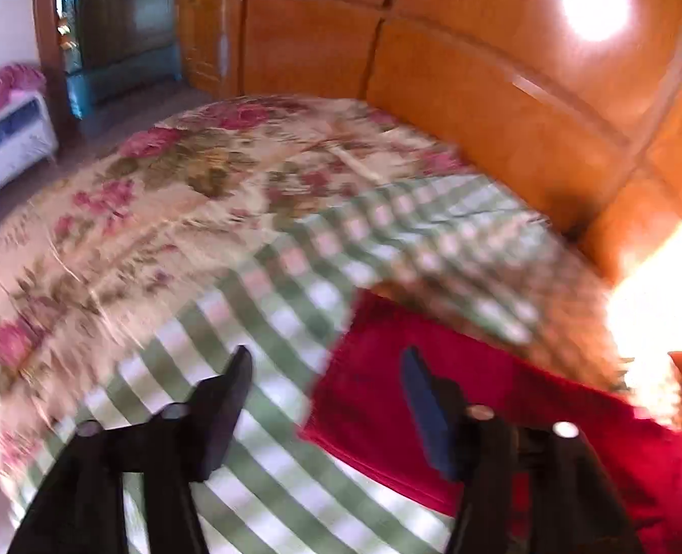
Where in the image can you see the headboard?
[488,104]

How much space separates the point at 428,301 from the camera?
0.22 metres

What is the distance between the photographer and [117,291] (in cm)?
16.4

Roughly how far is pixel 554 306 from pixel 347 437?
24.7cm

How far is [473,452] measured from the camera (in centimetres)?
6.4

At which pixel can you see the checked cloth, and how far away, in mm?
(276,509), 125 mm

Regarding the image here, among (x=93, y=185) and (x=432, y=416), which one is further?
(x=93, y=185)

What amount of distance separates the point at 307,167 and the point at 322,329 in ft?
0.49

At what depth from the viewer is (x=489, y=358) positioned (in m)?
0.20

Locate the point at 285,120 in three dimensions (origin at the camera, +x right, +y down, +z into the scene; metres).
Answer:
(-0.057, -0.167, 0.299)

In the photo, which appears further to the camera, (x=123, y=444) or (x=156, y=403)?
(x=156, y=403)

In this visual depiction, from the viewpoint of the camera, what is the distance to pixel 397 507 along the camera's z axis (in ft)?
0.46

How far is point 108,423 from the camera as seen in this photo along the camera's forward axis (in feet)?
0.38

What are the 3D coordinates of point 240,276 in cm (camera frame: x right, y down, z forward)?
(-6.2, 0.0, 18.6)

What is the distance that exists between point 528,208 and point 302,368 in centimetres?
30.8

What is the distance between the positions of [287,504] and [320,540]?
1.09 inches

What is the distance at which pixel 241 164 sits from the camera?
0.801 ft

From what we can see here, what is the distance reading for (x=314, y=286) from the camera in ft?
0.66

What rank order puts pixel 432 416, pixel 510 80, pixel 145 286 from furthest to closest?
pixel 510 80
pixel 145 286
pixel 432 416
